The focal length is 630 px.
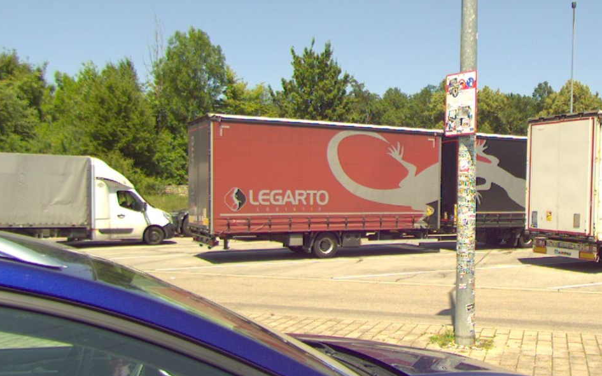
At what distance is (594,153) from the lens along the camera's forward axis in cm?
1506

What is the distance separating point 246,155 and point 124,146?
2220cm

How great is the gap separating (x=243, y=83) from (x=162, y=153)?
847cm

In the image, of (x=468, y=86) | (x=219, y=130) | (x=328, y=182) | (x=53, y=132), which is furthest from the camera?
(x=53, y=132)

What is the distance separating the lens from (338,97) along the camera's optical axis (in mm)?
45645

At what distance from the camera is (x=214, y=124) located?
58.5 feet

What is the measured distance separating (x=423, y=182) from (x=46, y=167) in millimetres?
12949

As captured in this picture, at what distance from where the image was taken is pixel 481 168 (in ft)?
70.4

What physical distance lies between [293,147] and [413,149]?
13.8 ft

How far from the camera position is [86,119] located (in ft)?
135

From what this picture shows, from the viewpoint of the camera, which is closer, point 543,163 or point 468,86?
point 468,86

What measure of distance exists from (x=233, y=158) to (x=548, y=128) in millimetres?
8762

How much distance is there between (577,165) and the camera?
15.4m

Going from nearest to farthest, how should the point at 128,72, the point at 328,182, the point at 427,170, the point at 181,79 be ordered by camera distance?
1. the point at 328,182
2. the point at 427,170
3. the point at 181,79
4. the point at 128,72

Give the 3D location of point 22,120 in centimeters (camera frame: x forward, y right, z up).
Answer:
(4040, -1644, 382)

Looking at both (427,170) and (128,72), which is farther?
(128,72)

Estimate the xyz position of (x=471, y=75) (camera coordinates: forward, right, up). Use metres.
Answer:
(6.30, 1.75, 1.11)

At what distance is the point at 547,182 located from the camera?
53.8 feet

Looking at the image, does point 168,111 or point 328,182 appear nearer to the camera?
point 328,182

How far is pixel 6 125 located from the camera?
40.5 m

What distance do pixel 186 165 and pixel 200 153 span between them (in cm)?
185

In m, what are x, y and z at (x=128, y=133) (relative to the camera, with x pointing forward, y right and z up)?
(38.60, -9.93, 3.00)

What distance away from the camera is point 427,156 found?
2060 centimetres
